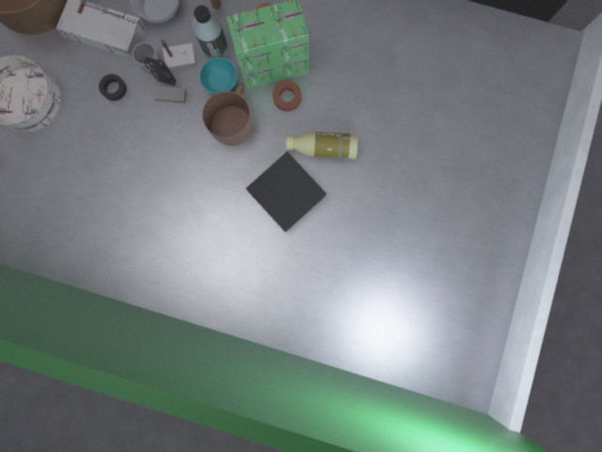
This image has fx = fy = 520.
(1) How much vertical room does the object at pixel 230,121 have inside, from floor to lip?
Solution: 7.6cm
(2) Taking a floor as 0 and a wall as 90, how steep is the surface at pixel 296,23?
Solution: 0°
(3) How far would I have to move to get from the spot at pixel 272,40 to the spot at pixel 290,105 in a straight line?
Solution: 17.4cm
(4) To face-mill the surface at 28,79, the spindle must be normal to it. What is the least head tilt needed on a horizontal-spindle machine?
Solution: 90°
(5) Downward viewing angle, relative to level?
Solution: 83°
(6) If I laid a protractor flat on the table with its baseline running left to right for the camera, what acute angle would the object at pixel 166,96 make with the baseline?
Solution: 5°
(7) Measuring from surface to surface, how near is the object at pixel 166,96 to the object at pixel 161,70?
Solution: 0.8cm
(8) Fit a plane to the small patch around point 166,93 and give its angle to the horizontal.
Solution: 0°
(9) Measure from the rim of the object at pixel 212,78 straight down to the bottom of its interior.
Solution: 2.1cm
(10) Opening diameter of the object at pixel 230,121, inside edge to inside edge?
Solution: 9.4cm
